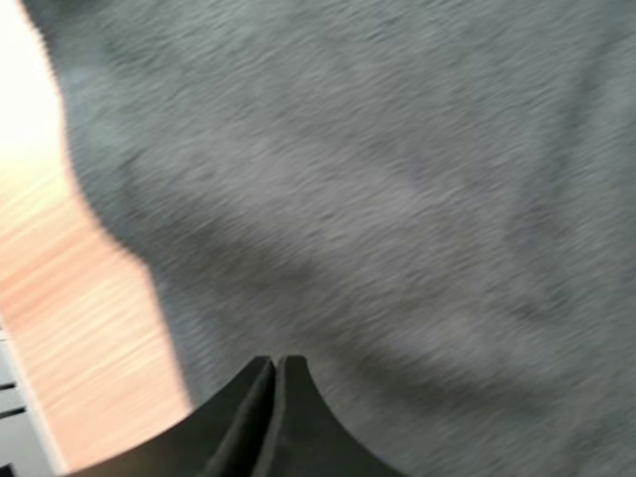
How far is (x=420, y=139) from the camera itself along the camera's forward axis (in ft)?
0.488

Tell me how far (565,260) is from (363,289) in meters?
0.064

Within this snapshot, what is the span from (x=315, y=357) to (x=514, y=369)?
0.062m

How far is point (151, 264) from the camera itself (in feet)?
0.536

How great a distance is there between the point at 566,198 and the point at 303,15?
0.108 metres

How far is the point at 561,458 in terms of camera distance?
13.0 cm

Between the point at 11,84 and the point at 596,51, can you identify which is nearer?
the point at 596,51

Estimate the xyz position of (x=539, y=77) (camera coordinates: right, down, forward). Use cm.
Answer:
(7.1, -5.2, 14.4)

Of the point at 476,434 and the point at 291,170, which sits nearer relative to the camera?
the point at 476,434

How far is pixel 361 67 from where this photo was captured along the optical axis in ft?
0.508

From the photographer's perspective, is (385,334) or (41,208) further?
(41,208)

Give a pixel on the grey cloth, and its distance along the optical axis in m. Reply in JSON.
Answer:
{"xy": [419, 145], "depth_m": 0.149}

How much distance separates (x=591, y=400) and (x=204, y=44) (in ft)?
0.581

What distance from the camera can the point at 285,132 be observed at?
0.159 metres

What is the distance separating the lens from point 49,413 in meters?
0.163

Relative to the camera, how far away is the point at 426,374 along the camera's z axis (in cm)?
14.0

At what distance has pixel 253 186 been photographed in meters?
0.160

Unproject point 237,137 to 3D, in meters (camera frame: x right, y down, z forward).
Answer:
(-0.029, -0.036, 0.163)
